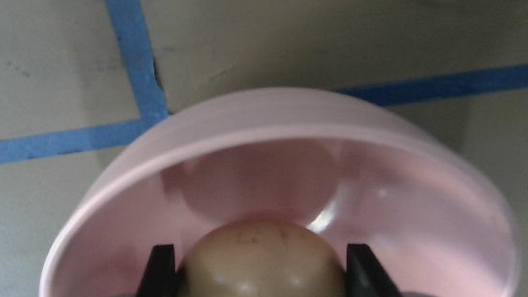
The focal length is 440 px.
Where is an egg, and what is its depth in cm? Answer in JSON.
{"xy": [259, 278], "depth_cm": 13.1}
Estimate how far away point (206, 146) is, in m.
0.09
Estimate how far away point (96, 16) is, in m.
0.13
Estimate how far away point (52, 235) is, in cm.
18.2
